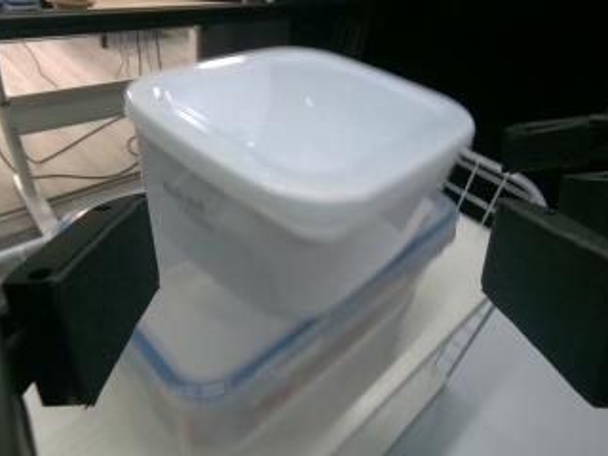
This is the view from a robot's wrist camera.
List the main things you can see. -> Two plastic containers, white wire basket, black gripper jaws, table leg, cables, floor
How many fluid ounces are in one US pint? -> 16 fluid ounces
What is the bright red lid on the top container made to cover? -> The lid on the top container is white or pale, not red, and it covers a whitish tub.
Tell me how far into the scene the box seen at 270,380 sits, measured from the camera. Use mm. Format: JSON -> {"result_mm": 172}
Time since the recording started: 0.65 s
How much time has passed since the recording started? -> 0.65 s
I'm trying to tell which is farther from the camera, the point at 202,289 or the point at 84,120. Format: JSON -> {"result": "point at 84,120"}
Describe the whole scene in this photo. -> Two lidded plastic containers are stacked in a white wire basket or rack, with the black jaws of a gripper on either side of them. In the background there is a table leg, some dark cables and a light floor. The picture is slightly blurry.
